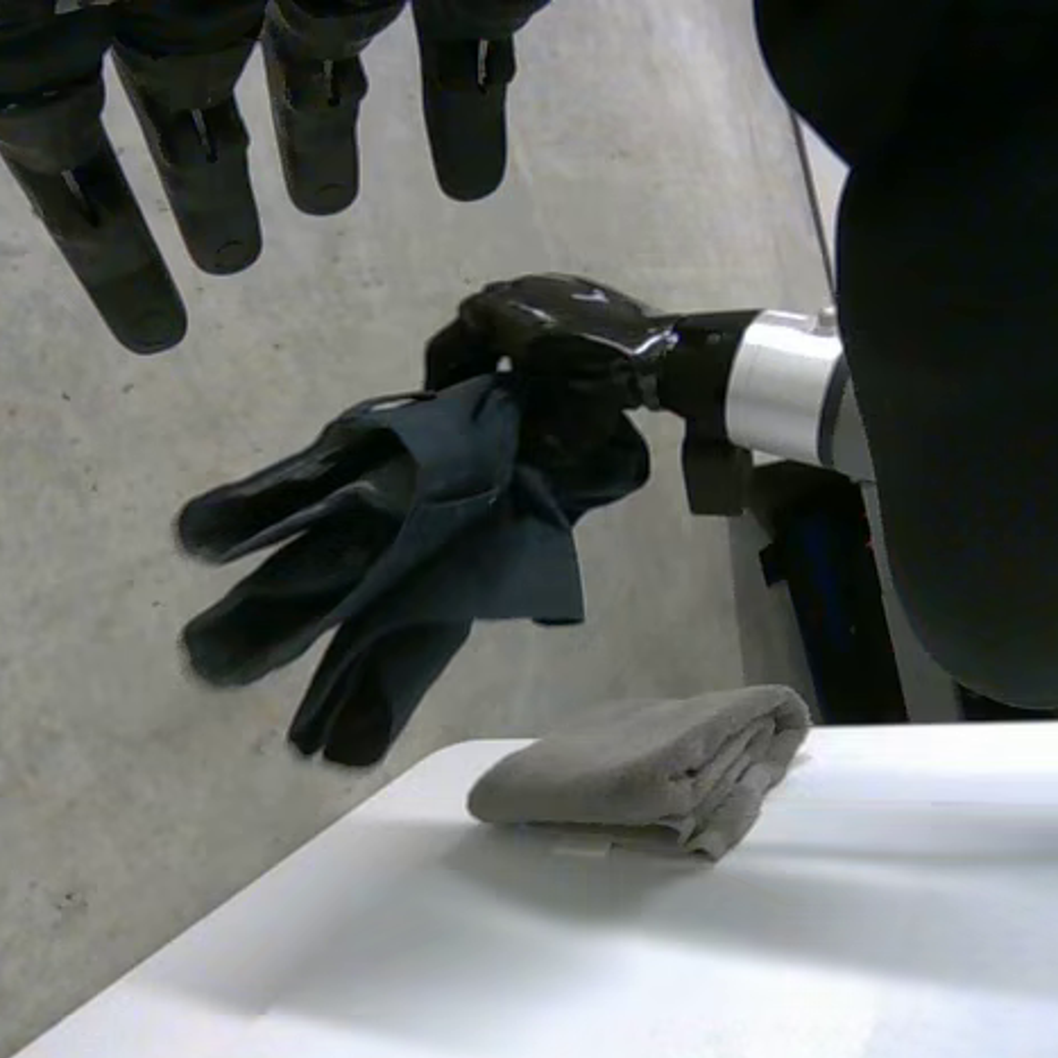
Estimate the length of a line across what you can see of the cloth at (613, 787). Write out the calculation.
Physical size ≈ 25.0 cm
Endpoints: (469, 805), (786, 766)
Size in pixels = sqrt((786 - 469)^2 + (805 - 766)^2) = 319 px
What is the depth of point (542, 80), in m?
1.40
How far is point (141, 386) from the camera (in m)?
0.77
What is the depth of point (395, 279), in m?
1.06
